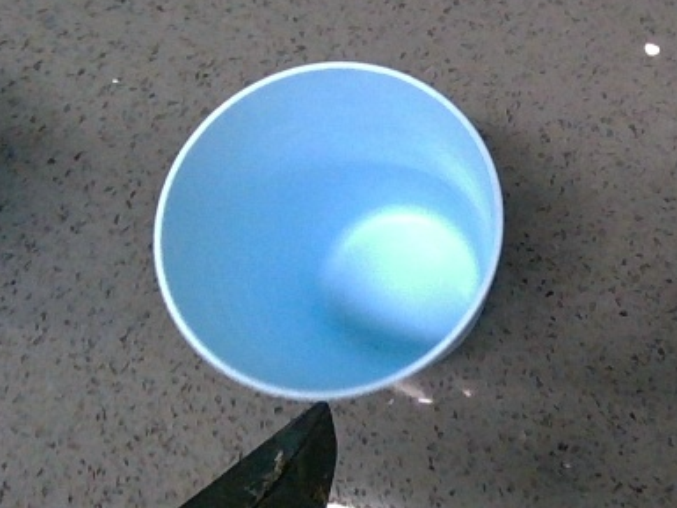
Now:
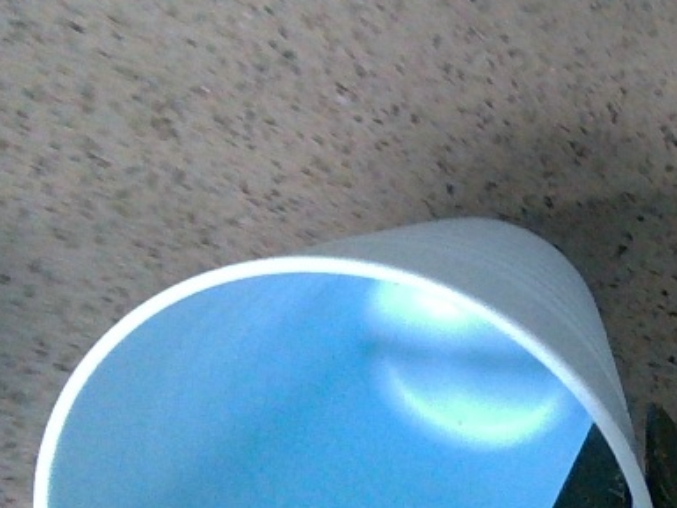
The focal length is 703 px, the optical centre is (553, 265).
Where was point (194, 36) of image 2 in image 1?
[240, 24]
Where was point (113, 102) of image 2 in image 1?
[172, 56]
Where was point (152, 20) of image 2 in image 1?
[214, 10]
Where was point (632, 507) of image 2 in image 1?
on the gripper
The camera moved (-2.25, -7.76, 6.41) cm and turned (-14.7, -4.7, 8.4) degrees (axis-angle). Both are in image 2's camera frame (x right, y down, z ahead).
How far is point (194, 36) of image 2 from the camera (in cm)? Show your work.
Match in image 1: (240, 24)
Lens distortion: small
Without the rotation = (240, 24) rotated by (14.7, 4.7, -8.4) degrees = (226, -136)
Shift in y = -136 - 36 = -172 px
Pixels from centre = -136 - 265 = -401 px
Depth = (focal length * move down - pixels from centre * move ahead) / shift = (703 * (-7.76) - (-401) * 6.41) / (-172) = (-5455.28 - (-2570.41)) / (-172) = -2884.87 / (-172) = 16.8 cm
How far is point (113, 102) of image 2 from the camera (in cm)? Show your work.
Match in image 1: (172, 56)
Lens distortion: small
Without the rotation = (172, 56) rotated by (14.7, 4.7, -8.4) degrees = (167, -85)
Shift in y = -85 - 102 = -187 px
Pixels from centre = -85 - 265 = -350 px
Depth = (focal length * move down - pixels from centre * move ahead) / shift = (703 * (-7.76) - (-350) * 6.41) / (-187) = (-5455.28 - (-2243.5)) / (-187) = -3211.78 / (-187) = 17.2 cm
